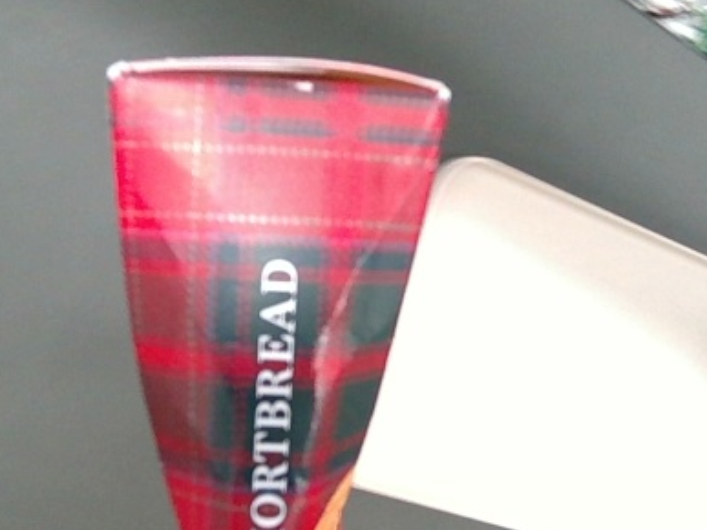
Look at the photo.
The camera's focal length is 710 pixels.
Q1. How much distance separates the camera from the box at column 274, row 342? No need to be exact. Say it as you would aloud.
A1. eighty-eight millimetres

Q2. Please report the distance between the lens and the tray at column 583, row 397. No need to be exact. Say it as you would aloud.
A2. five hundred eighty-five millimetres

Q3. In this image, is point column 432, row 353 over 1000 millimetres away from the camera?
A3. no

